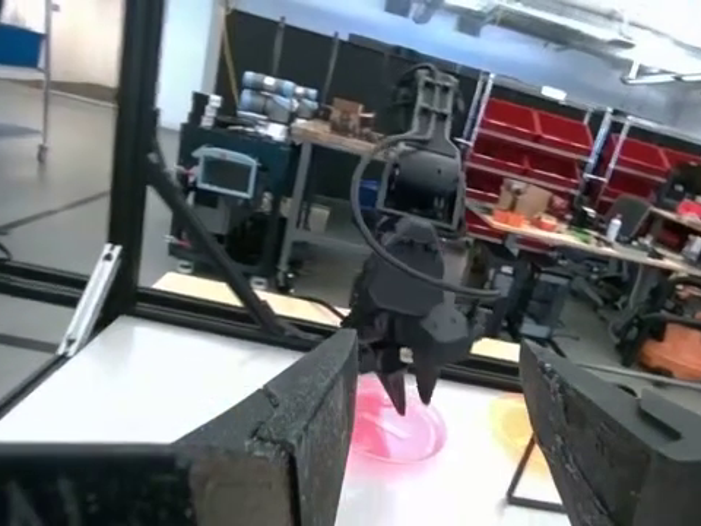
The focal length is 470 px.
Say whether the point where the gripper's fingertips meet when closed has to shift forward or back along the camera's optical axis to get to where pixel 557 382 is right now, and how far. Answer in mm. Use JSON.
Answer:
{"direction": "back", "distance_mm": 26}

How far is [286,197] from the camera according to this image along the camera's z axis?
2.911 metres

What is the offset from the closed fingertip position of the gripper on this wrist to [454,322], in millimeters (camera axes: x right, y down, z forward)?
(76, 34, 313)

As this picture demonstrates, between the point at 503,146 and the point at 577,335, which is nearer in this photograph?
the point at 577,335

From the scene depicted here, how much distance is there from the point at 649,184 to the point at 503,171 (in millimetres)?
1356

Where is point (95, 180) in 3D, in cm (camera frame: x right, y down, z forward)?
(-205.0, -66.7, 395.1)

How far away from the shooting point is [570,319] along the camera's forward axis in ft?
11.020

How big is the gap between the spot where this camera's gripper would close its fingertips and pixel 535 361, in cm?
2.5

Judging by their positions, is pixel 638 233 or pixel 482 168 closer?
pixel 638 233

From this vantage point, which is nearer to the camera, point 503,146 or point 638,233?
point 638,233

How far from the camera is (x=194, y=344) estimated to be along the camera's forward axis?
0.646m

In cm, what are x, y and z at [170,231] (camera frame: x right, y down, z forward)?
(-106.2, -18.6, 287.4)

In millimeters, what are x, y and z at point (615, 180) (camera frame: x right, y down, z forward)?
(2347, -731, 3994)

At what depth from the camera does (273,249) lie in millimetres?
2873

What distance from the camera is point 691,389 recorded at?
8.822ft

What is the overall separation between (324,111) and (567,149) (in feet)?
7.017

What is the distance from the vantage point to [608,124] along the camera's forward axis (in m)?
3.960

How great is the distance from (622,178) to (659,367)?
1.919 metres

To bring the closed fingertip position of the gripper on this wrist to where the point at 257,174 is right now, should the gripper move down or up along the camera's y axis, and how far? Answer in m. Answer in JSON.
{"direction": "up", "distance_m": 0.495}

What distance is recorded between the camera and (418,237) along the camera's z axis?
373mm

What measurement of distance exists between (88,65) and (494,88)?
12.225ft

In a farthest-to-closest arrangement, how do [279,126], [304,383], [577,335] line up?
[577,335] > [279,126] > [304,383]

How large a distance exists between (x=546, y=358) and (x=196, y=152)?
2625 millimetres

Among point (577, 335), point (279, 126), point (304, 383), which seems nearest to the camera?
point (304, 383)

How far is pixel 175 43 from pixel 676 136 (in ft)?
14.605

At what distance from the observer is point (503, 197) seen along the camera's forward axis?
3.127 metres

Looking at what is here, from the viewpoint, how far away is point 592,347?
9.710ft
